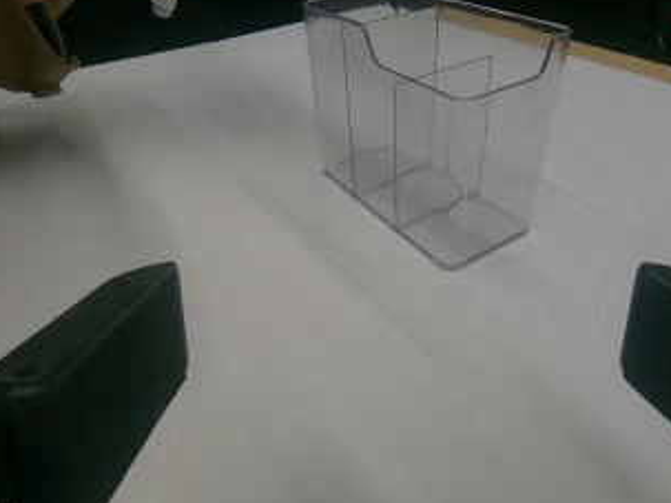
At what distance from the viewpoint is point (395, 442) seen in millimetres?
168

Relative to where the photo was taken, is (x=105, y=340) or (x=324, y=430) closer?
(x=105, y=340)

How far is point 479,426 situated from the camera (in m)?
0.170

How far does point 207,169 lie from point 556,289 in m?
0.231

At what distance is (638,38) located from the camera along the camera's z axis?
71.67 inches

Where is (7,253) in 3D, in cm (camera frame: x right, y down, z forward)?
(-18.0, 0.1, 26.9)

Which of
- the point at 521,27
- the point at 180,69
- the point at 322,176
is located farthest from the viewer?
the point at 180,69

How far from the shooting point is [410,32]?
0.845ft

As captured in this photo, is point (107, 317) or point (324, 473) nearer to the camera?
point (107, 317)

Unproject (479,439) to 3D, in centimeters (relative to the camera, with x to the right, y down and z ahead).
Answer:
(5.0, 6.6, 16.6)

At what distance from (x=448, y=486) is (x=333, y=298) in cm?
9.7

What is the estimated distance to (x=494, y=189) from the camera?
215mm

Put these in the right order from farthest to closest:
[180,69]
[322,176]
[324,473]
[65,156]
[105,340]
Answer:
[180,69]
[65,156]
[322,176]
[324,473]
[105,340]

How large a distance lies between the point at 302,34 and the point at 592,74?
33.4cm

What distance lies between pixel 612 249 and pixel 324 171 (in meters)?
0.173

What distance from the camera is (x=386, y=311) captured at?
217 mm

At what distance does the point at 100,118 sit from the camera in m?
0.410

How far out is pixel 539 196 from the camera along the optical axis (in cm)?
28.1

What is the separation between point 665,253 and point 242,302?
210 mm

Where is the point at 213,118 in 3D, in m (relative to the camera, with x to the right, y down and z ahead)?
(-0.100, -0.109, 0.399)

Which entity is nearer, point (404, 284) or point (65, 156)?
point (404, 284)

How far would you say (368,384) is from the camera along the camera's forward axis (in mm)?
188

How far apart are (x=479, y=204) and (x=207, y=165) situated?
0.199 m
